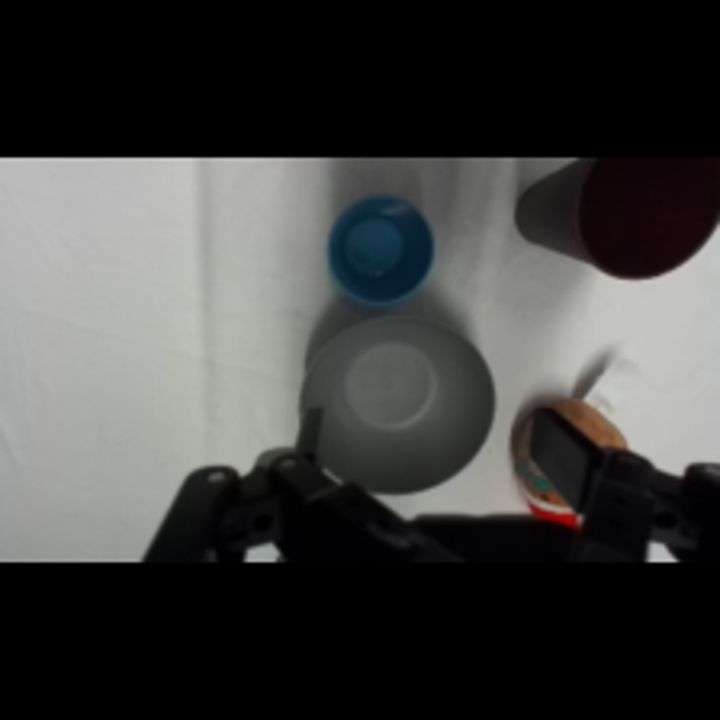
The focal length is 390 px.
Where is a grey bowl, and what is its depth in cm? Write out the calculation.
Position in the image: (409, 403)
Opposite edges: (398, 319), (398, 493)
Apparent span = 493 - 319 = 174 px
Actual span ~ 16.8 cm
Depth = focal length * actual span / apparent span = 390 * 16.8 / 174 = 37.7 cm
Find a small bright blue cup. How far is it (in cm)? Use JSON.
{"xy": [380, 252], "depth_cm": 36.5}
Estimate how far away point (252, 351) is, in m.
0.40
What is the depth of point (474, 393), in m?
0.36
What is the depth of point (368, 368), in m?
0.40
